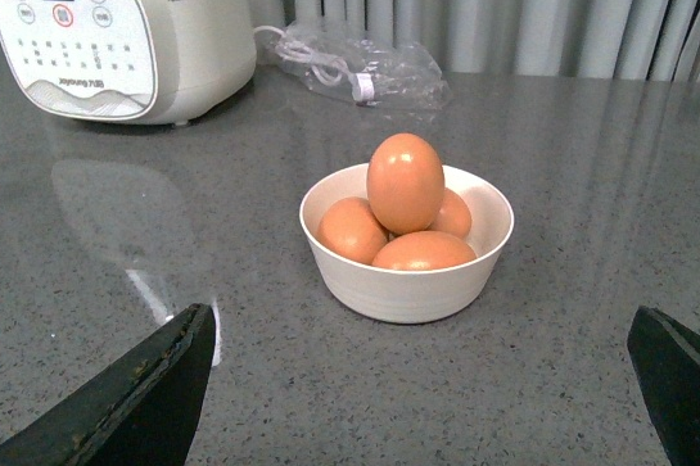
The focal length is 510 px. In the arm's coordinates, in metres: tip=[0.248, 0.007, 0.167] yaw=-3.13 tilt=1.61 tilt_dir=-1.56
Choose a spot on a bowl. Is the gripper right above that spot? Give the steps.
Bowl: at (403, 297)
Going straight down, the gripper lands: below the picture
Offset right in the picture ≈ 0.005 m
Offset up in the picture ≈ 0.122 m
Picture right, in the arm's axes = (cos(yaw), sin(yaw)) = (cos(-3.13), sin(-3.13)) = (-1.000, -0.012)
Picture up, in the arm's axes = (-sin(yaw), cos(yaw)) = (0.012, -1.000)
Move = offset right × picture right + offset up × picture up = 0.005 × (-1.000, -0.012) + 0.122 × (0.012, -1.000) = (-0.004, -0.122) m
New position = tip + move = (0.248, 0.007) + (-0.004, -0.122) = (0.244, -0.115) m
Distance to move = √((-0.004)² + (-0.122)²) = 0.122 m
Lined up (within 0.02 m)? 0.122 ≥ 0.02, so no
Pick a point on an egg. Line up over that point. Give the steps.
Egg: at (406, 177)
Going straight down, the gripper lands: below the picture
Offset right in the picture ≈ 0.009 m
Offset up in the picture ≈ 0.162 m
Picture right, in the arm's axes = (cos(yaw), sin(yaw)) = (cos(-3.13), sin(-3.13)) = (-1.000, -0.012)
Picture up, in the arm's axes = (-sin(yaw), cos(yaw)) = (0.012, -1.000)
Move = offset right × picture right + offset up × picture up = 0.009 × (-1.000, -0.012) + 0.162 × (0.012, -1.000) = (-0.007, -0.162) m
New position = tip + move = (0.248, 0.007) + (-0.007, -0.162) = (0.241, -0.155) m
Distance to move = √((-0.007)² + (-0.162)²) = 0.162 m
Lined up already (within 0.02 m)? 0.162 ≥ 0.02, so no
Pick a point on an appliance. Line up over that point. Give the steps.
Appliance: at (118, 1)
Going straight down, the gripper lands: below the picture
Offset right in the picture ≈ -0.212 m
Offset up in the picture ≈ 0.360 m
Picture right, in the arm's axes = (cos(yaw), sin(yaw)) = (cos(-3.13), sin(-3.13)) = (-1.000, -0.012)
Picture up, in the arm's axes = (-sin(yaw), cos(yaw)) = (0.012, -1.000)
Move = offset right × picture right + offset up × picture up = -0.212 × (-1.000, -0.012) + 0.360 × (0.012, -1.000) = (0.216, -0.357) m
New position = tip + move = (0.248, 0.007) + (0.216, -0.357) = (0.464, -0.350) m
Distance to move = √(0.216² + (-0.357)²) = 0.417 m
Lined up already (within 0.02 m)? 0.417 ≥ 0.02, so no
